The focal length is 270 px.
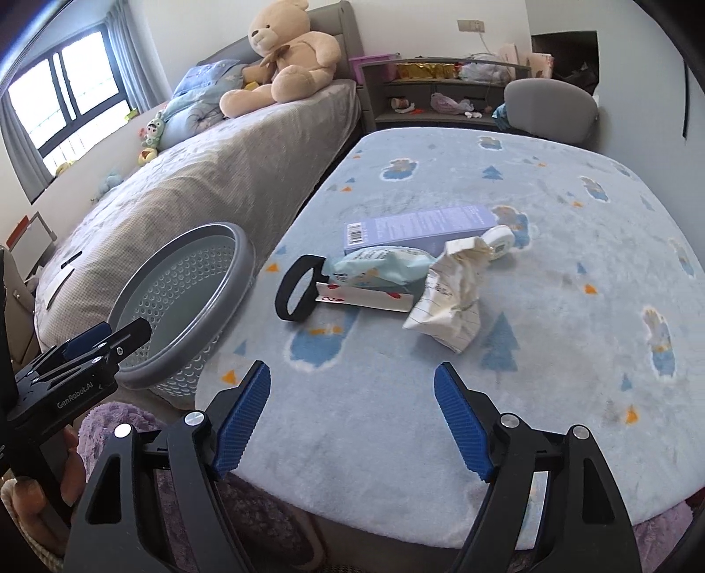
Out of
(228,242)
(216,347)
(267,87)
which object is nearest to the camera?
(216,347)

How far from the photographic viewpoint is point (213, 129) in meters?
1.070

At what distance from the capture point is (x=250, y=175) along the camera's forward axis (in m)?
0.745

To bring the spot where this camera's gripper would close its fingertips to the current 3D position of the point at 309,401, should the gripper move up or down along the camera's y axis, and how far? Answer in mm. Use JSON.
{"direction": "down", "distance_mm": 43}

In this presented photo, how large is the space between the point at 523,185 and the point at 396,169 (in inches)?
7.99

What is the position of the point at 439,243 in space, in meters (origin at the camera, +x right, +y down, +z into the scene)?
(0.080, -0.048, 0.239)

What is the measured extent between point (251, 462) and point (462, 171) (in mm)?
447

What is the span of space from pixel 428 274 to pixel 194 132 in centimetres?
175.0

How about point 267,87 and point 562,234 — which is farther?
point 267,87

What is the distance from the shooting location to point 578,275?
205 millimetres

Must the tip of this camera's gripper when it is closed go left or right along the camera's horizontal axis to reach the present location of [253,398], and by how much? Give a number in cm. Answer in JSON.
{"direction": "left", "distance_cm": 4.0}

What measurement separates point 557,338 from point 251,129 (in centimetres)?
94.6

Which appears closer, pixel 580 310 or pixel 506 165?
pixel 580 310

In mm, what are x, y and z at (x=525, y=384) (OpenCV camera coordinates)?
(125, 65, 161)

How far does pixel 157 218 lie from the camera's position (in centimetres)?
49.5

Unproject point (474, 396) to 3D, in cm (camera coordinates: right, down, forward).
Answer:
(4.4, 3.6, 8.6)

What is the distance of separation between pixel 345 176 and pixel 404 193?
120 mm

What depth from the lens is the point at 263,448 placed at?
0.170m

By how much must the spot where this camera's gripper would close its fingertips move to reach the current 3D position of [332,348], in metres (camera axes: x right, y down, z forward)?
(-0.018, 0.007, 0.088)

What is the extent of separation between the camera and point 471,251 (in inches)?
5.74

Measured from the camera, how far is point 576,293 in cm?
19.4

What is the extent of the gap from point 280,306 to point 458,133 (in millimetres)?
530

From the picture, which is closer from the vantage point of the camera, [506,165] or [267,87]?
[506,165]

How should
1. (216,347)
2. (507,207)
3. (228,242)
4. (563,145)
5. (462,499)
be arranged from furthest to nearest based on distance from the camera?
1. (563,145)
2. (228,242)
3. (507,207)
4. (216,347)
5. (462,499)

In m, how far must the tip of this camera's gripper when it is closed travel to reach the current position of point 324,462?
0.084

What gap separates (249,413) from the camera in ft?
0.290

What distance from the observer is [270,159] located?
2.656ft
